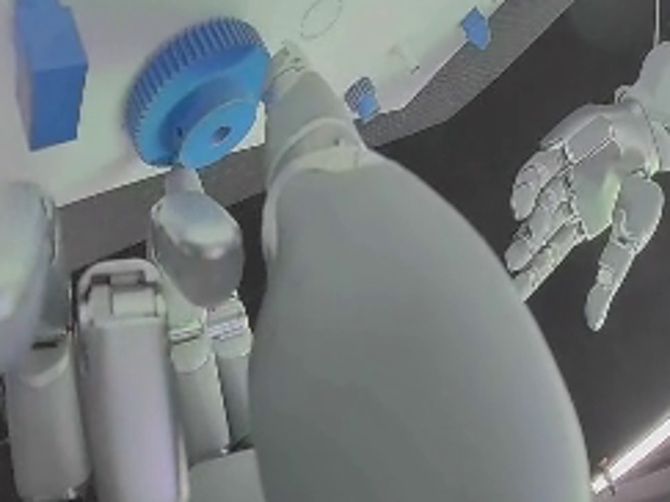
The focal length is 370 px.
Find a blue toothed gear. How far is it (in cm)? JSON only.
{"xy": [197, 95], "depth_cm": 12.5}
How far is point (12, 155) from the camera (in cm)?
10.6
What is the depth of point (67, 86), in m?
0.067
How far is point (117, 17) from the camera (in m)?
0.094
